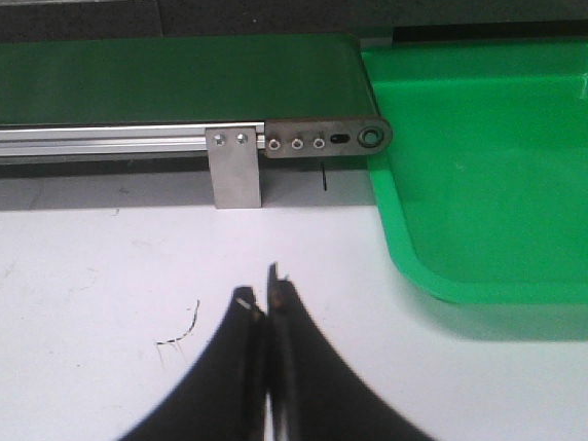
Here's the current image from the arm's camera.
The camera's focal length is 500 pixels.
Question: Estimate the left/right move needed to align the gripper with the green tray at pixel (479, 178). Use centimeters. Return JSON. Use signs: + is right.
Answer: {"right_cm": 16.0}

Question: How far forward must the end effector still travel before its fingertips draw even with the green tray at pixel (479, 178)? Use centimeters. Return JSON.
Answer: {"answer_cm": 25.6}

